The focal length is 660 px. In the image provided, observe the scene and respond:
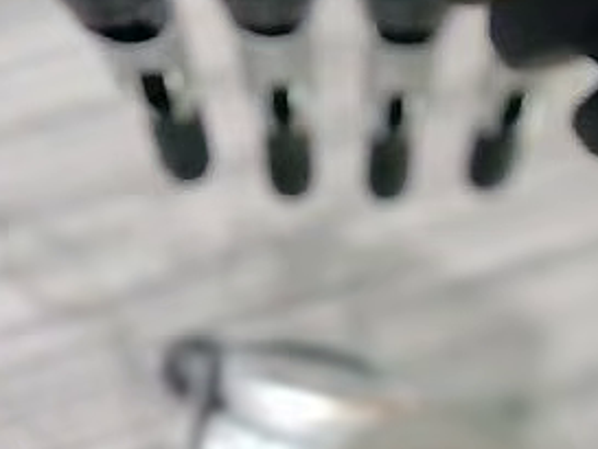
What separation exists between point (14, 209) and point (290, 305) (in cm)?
25.5

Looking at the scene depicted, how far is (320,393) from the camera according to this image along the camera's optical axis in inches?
22.41

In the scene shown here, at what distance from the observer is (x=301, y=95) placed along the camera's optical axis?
0.156 m

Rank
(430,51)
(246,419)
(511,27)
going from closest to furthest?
1. (511,27)
2. (430,51)
3. (246,419)

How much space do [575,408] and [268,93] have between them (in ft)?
1.733

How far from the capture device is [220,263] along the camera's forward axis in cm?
59.0

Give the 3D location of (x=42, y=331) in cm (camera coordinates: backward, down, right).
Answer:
(-57.1, 9.3, -22.1)

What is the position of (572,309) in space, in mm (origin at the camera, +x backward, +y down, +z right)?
(-596, 78, 249)

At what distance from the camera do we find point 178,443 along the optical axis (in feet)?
1.819

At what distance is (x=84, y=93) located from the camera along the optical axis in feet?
2.030

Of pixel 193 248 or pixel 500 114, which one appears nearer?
pixel 500 114

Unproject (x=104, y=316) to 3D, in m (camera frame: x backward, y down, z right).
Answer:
(-0.576, 0.081, -0.170)

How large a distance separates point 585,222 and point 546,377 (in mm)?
148

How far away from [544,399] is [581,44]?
56.8cm

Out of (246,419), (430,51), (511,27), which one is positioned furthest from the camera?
(246,419)

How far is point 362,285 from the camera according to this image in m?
0.592

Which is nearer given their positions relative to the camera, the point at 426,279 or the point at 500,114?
the point at 500,114

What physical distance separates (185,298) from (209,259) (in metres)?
0.041

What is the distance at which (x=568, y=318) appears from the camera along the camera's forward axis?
0.594 meters

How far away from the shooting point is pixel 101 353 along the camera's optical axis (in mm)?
569

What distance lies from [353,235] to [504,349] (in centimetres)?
17.0

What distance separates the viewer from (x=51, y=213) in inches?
23.38

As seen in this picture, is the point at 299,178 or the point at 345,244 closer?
the point at 299,178
